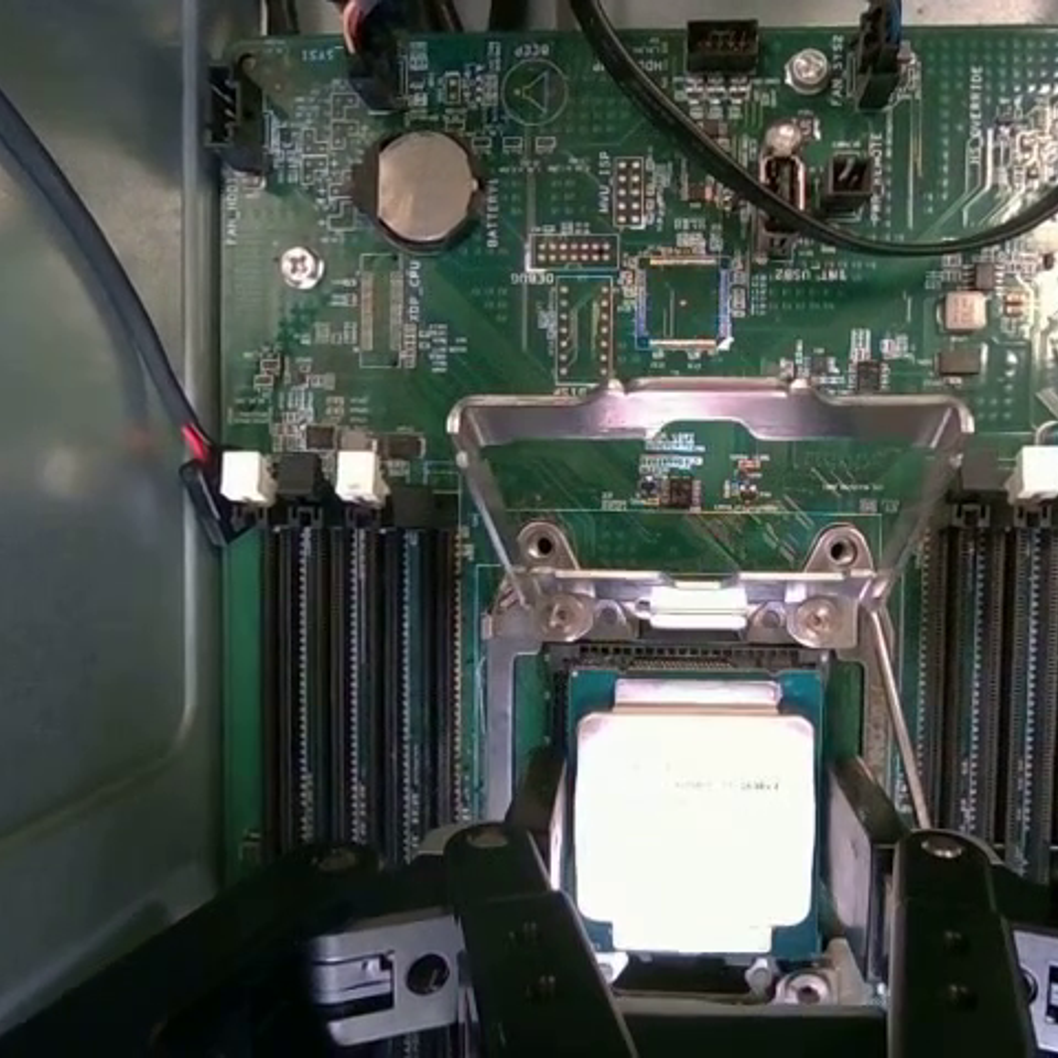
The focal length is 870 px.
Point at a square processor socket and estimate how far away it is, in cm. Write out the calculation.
Position in the image: (697, 794)
Edges: (695, 686), (695, 953)
Apparent size = 953 - 686 = 267 px
Real size ≈ 4.3 cm
Depth = focal length * real size / apparent size = 870 * 4.3 / 267 = 14.0 cm
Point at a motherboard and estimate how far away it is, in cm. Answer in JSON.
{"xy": [472, 247], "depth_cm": 16.4}
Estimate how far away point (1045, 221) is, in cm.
15.8
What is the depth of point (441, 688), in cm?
16.6
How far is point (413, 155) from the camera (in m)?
0.16
